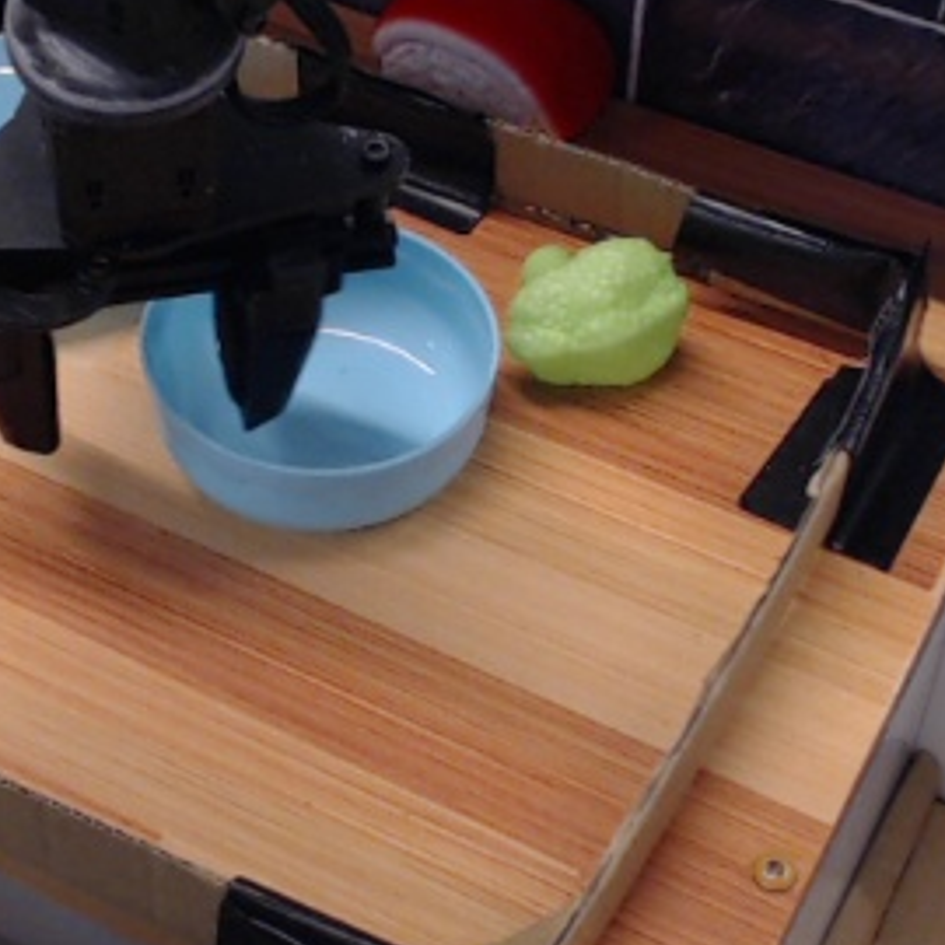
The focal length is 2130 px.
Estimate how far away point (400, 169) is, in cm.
39.2
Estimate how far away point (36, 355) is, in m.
0.397
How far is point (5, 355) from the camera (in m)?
0.395
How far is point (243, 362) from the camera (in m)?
0.427
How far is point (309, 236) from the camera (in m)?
0.400
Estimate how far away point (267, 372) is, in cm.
42.0
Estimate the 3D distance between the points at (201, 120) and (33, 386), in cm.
7.5
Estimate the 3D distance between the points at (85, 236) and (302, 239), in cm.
4.5
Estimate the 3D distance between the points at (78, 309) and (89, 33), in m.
0.079
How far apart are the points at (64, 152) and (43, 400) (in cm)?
6.9
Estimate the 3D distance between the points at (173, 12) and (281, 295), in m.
0.082
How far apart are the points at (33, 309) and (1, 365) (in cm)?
1.3
